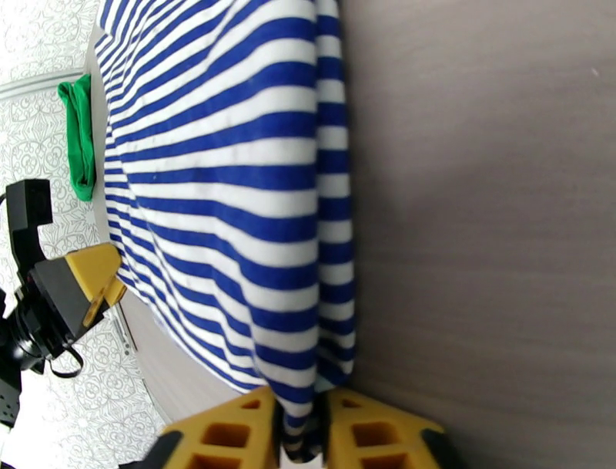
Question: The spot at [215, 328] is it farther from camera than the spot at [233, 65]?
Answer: Yes

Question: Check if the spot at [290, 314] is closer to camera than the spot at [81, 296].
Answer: Yes

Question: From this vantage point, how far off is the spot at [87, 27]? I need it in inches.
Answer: 14.4 inches

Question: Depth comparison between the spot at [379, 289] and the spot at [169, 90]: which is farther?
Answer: The spot at [169, 90]

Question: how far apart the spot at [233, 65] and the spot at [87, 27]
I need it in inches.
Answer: 23.3 inches

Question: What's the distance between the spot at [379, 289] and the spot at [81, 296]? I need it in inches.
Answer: 7.6 inches

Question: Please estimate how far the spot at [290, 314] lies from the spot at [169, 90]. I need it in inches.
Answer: 3.4 inches

